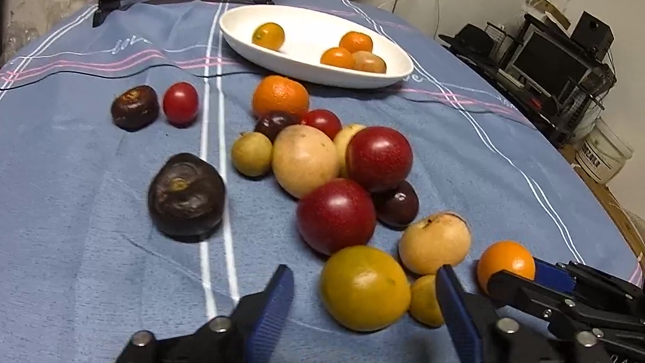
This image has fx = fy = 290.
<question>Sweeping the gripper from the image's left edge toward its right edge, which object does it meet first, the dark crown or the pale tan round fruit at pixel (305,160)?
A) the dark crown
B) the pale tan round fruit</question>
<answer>A)</answer>
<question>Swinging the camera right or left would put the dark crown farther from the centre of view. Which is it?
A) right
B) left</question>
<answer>A)</answer>
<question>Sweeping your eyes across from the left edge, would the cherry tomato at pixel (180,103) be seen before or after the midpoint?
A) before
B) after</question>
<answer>A)</answer>
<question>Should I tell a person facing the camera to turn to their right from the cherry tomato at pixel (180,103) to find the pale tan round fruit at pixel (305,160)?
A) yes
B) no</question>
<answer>B)</answer>
